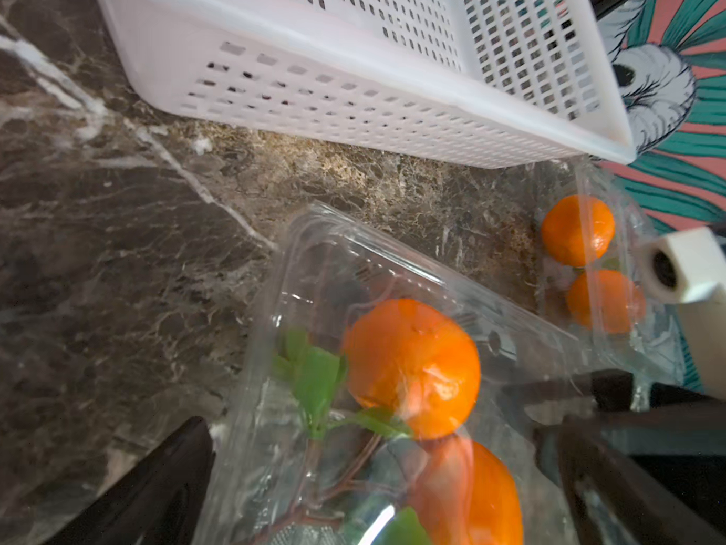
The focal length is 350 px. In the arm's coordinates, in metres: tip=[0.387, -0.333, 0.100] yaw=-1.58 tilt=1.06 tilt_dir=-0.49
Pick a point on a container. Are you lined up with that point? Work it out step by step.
Container: pixel (342, 268)
Spot straight below the gripper: (262, 422)
Gap right in the picture ~ 0.034 m
Gap up in the picture ~ 0.071 m
Picture right, in the arm's axes = (cos(yaw), sin(yaw)) = (cos(-1.58), sin(-1.58)) = (-0.009, -1.000)
Picture up, in the arm's axes = (-sin(yaw), cos(yaw)) = (1.000, -0.009)
Move = gap right * picture right + gap up * picture up = 0.034 * (-0.009, -1.000) + 0.071 * (1.000, -0.009) = (0.071, -0.035) m
Target = tip + move = (0.387, -0.333) + (0.071, -0.035) = (0.458, -0.368) m
Length of the move = sqrt(0.071**2 + (-0.035)**2) = 0.079 m
Lined up (within 0.02 m)? 0.079 >= 0.02, so no
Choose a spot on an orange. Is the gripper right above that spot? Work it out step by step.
Orange: pixel (566, 237)
Spot straight below the gripper: (262, 422)
Gap right in the picture ~ 0.248 m
Gap up in the picture ~ 0.134 m
Picture right, in the arm's axes = (cos(yaw), sin(yaw)) = (cos(-1.58), sin(-1.58)) = (-0.009, -1.000)
Picture up, in the arm's axes = (-sin(yaw), cos(yaw)) = (1.000, -0.009)
Move = gap right * picture right + gap up * picture up = 0.248 * (-0.009, -1.000) + 0.134 * (1.000, -0.009) = (0.132, -0.249) m
Target = tip + move = (0.387, -0.333) + (0.132, -0.249) = (0.519, -0.582) m
Length of the move = sqrt(0.132**2 + (-0.249)**2) = 0.282 m
Lined up (within 0.02 m)? 0.282 >= 0.02, so no
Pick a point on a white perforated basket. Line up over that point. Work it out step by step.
White perforated basket: pixel (468, 40)
Spot straight below the gripper: (262, 422)
Gap right in the picture ~ 0.151 m
Gap up in the picture ~ 0.307 m
Picture right, in the arm's axes = (cos(yaw), sin(yaw)) = (cos(-1.58), sin(-1.58)) = (-0.009, -1.000)
Picture up, in the arm's axes = (-sin(yaw), cos(yaw)) = (1.000, -0.009)
Move = gap right * picture right + gap up * picture up = 0.151 * (-0.009, -1.000) + 0.307 * (1.000, -0.009) = (0.306, -0.154) m
Target = tip + move = (0.387, -0.333) + (0.306, -0.154) = (0.693, -0.487) m
Length of the move = sqrt(0.306**2 + (-0.154)**2) = 0.343 m
Lined up before the move (within 0.02 m)? 0.343 >= 0.02, so no
